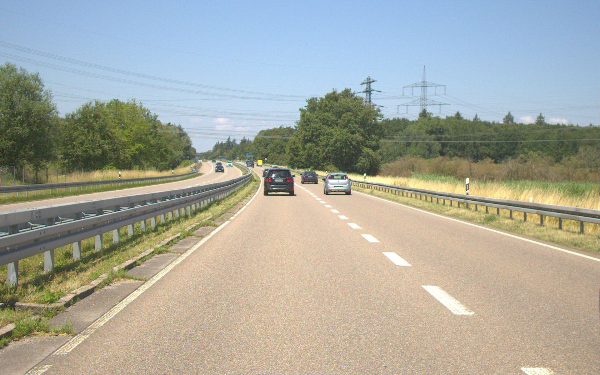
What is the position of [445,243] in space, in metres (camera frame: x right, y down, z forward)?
(3.05, 1.23, 22.12)

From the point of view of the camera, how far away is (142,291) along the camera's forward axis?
43.2 ft

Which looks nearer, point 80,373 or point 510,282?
point 80,373

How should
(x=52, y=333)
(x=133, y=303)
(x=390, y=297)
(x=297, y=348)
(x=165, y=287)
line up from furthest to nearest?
(x=165, y=287)
(x=390, y=297)
(x=133, y=303)
(x=52, y=333)
(x=297, y=348)

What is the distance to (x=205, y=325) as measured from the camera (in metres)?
10.4

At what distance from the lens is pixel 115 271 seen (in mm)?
14687

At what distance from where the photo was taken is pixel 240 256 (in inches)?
736

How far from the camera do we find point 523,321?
1088 centimetres

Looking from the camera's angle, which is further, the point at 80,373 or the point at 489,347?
the point at 489,347

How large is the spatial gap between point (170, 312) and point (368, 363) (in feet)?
11.2

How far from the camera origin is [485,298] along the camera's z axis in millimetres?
12799

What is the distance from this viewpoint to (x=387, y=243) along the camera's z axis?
22071mm

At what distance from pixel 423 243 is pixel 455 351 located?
13.2m

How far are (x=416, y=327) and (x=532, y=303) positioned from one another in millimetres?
2485

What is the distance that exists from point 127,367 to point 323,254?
11.1 meters

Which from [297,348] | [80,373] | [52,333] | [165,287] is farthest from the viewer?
[165,287]

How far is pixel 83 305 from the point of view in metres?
11.8

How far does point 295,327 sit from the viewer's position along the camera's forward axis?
10.3 m

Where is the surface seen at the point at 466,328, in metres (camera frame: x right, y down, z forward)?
(1.62, 1.39, 10.34)

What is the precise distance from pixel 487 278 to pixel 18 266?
21.2 ft

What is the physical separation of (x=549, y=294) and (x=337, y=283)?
2.80 metres

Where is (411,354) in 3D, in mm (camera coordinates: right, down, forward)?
(930, 1397, 8789)
